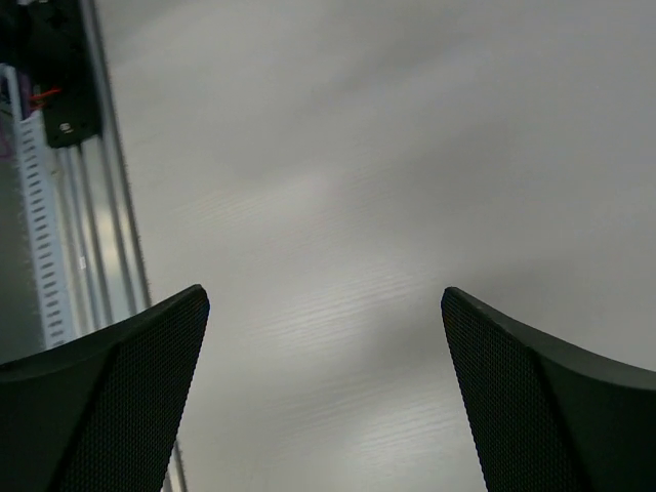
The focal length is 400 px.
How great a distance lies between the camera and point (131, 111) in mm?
439

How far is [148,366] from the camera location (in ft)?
0.331

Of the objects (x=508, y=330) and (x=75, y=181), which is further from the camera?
(x=75, y=181)

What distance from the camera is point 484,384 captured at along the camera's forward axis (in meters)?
0.108

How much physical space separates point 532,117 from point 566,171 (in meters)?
0.053

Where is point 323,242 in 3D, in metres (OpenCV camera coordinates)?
(-0.006, -0.003, 0.365)

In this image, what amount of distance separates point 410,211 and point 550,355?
0.270 metres

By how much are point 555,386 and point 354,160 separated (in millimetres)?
312

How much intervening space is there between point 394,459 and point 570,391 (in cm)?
29.8

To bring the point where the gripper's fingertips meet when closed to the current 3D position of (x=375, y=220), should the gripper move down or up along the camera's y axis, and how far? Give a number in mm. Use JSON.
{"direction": "up", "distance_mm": 40}

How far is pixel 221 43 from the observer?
0.420 m

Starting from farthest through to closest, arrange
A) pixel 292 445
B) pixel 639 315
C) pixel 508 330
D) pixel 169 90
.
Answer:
pixel 169 90 > pixel 292 445 > pixel 639 315 > pixel 508 330

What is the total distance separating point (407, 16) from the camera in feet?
1.219

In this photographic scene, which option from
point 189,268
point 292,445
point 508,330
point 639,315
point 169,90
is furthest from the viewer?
point 169,90

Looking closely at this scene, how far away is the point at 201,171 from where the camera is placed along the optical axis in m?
0.407

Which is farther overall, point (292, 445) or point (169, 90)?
point (169, 90)

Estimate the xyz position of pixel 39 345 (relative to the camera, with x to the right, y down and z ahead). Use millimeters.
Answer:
(-313, 108, 429)

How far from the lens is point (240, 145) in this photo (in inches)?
15.71

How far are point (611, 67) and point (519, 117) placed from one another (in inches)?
3.14

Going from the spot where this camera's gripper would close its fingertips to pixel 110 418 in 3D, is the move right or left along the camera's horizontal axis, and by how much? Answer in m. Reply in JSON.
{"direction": "left", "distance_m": 0.044}

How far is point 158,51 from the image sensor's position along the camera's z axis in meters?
0.440

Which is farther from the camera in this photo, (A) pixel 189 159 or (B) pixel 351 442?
(A) pixel 189 159

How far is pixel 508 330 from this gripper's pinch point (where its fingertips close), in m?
0.069

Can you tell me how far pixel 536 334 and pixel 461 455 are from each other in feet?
0.870

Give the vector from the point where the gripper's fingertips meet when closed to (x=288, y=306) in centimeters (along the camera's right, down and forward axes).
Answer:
(-3.4, 3.8, 21.6)

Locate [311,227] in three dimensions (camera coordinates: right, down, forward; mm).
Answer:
(-17, -17, 370)

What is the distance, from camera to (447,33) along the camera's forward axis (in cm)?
36.0
